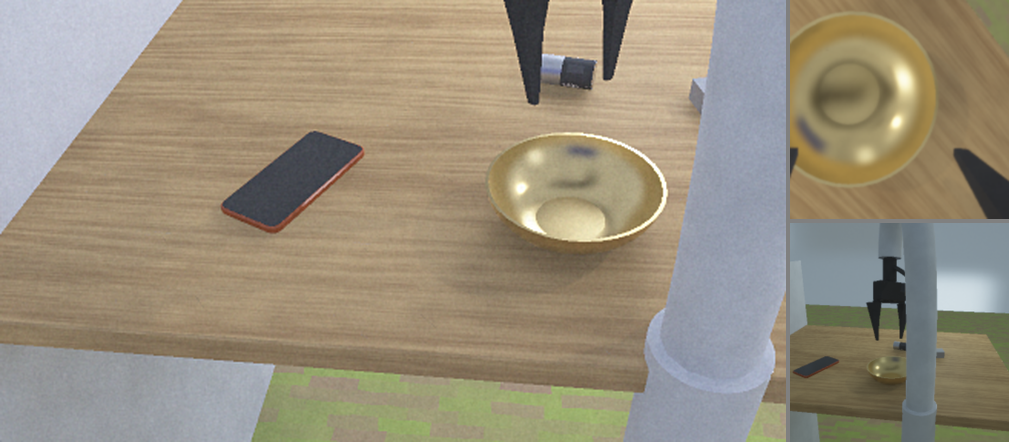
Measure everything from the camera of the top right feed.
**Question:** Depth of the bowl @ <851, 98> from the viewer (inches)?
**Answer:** Maybe 10.8 inches.

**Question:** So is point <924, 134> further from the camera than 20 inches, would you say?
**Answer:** nope

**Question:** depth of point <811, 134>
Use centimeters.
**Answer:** It's roughly 26.0 centimeters from the lens.

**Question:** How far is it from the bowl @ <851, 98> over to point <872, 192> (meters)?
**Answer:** About 0.107 meters, straight-line.

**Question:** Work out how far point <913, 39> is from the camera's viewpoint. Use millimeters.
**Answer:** 239 millimeters from the camera.

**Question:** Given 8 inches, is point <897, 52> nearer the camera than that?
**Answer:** nope

